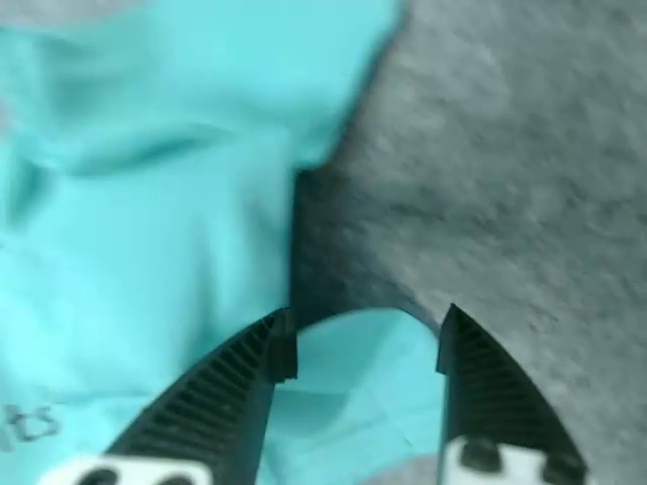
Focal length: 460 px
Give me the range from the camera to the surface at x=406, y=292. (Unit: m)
Around 0.178 m.
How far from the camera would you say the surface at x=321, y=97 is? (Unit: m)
Around 0.145 m.
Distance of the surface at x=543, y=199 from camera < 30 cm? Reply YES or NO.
YES.
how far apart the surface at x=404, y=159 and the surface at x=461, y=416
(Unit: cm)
Around 10.6 cm.
